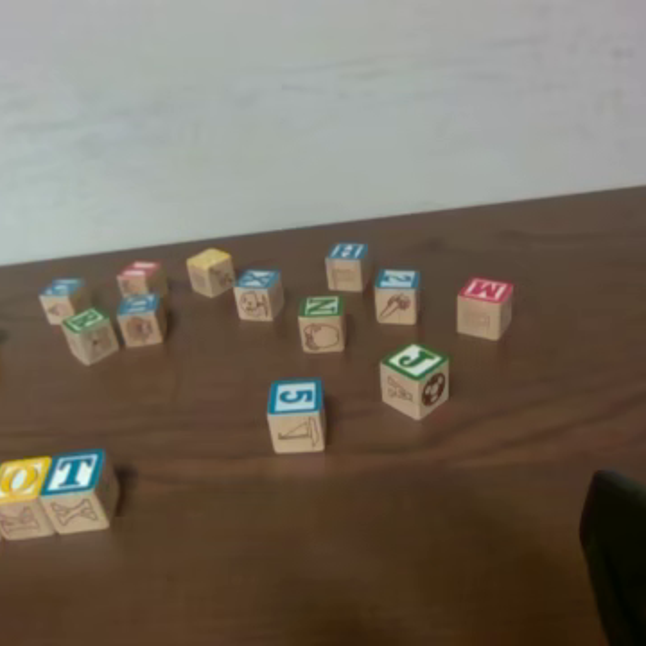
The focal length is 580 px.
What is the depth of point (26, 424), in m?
0.40
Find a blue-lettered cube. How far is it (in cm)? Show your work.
Position in the image: (79, 490)
Edges: (42, 491), (119, 491)
Apparent size = 119 − 42 = 77 px
Physical size ≈ 4.1 cm
Depth = focal length × physical size / apparent size = 580 × 4.1 / 77 = 30.9 cm
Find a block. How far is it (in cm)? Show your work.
Position in the image: (415, 368)
Edges: (414, 345), (414, 419)
Apparent size = 419 − 345 = 74 px
Physical size ≈ 4.4 cm
Depth = focal length × physical size / apparent size = 580 × 4.4 / 74 = 34.5 cm
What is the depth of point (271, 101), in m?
0.56
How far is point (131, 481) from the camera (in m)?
0.34
